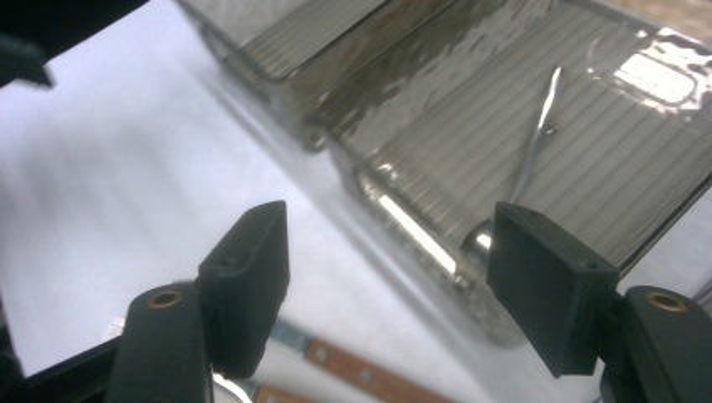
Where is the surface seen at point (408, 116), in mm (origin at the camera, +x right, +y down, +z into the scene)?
(39, -62, 267)

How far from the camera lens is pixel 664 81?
249mm

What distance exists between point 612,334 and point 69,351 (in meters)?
0.299

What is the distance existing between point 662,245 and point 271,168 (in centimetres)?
25.2

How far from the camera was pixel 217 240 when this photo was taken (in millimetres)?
255

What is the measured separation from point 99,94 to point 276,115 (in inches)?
7.97

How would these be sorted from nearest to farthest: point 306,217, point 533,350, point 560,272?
point 560,272
point 533,350
point 306,217

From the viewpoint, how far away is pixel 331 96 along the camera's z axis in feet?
0.641

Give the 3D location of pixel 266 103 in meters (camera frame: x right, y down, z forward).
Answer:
(-0.066, -0.073, 0.270)

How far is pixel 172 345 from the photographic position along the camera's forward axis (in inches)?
2.15

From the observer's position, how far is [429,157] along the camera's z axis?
0.255 meters

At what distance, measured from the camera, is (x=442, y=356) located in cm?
19.9

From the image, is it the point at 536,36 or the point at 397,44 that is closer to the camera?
the point at 397,44

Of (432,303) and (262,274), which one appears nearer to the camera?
(262,274)

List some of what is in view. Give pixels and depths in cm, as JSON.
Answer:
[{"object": "spoon", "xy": [541, 128], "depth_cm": 24.9}]

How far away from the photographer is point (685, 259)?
20.0cm

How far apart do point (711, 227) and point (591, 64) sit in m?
0.133

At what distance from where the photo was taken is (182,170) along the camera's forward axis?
0.289 m
